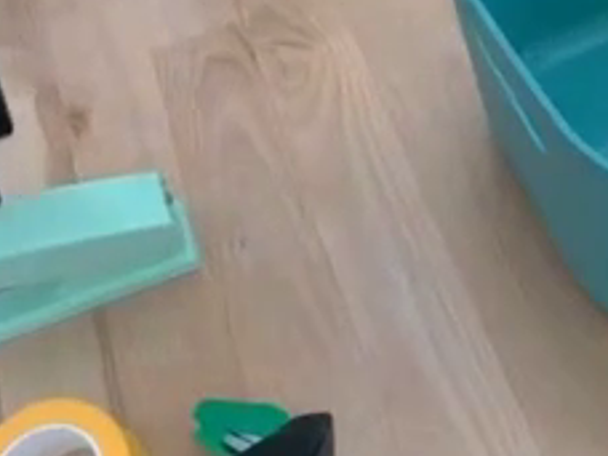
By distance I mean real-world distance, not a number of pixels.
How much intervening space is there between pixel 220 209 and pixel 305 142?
0.157 ft

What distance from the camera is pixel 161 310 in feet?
1.189

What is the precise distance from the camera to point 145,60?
1.445 ft

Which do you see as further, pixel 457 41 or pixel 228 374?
pixel 457 41

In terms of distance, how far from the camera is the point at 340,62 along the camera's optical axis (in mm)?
413

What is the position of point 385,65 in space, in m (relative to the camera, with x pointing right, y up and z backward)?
(0.039, 0.075, -0.406)

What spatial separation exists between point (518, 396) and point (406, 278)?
67 millimetres

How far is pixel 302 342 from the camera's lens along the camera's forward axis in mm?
340

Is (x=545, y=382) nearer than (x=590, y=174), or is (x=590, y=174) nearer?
(x=590, y=174)

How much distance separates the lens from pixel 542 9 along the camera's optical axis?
0.368 meters

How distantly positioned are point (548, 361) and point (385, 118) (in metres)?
0.135

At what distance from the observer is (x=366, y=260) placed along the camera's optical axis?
13.90 inches

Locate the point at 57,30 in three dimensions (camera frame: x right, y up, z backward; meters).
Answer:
(-0.121, 0.098, -0.464)

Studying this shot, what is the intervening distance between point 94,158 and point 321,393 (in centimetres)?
16.1

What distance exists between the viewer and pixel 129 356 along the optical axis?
35.5cm

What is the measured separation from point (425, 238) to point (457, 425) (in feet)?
0.265

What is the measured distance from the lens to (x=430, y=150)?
37.5 centimetres

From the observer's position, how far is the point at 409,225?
0.358 m

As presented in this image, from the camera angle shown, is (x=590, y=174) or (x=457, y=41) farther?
(x=457, y=41)

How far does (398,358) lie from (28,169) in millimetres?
199

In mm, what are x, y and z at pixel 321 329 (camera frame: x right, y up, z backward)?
(8, -40, -342)

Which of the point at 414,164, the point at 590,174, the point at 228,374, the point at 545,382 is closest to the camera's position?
the point at 590,174

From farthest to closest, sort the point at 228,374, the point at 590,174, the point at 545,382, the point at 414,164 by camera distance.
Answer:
the point at 414,164
the point at 228,374
the point at 545,382
the point at 590,174
